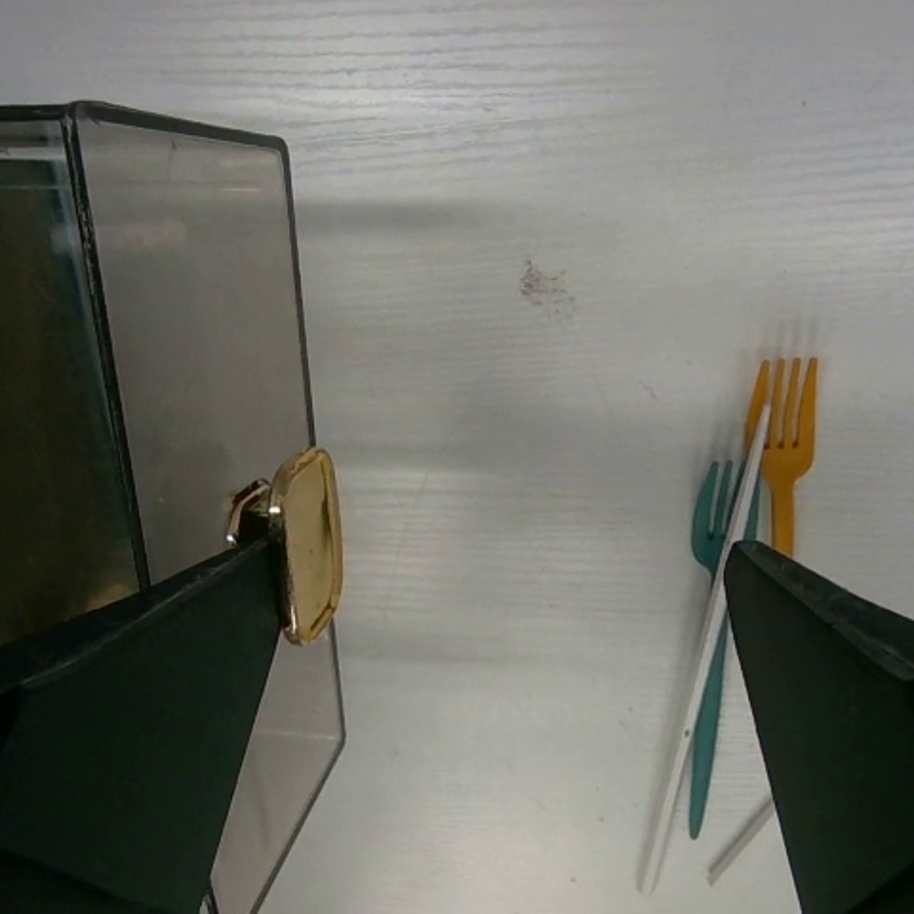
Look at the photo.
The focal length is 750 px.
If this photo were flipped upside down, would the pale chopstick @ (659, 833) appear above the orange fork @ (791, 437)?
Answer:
Yes.
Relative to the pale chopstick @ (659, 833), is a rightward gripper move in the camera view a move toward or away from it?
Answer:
Toward.
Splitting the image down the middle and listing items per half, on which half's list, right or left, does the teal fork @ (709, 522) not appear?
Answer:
Left.
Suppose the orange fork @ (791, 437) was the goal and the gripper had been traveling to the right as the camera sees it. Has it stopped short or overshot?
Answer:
Stopped short.
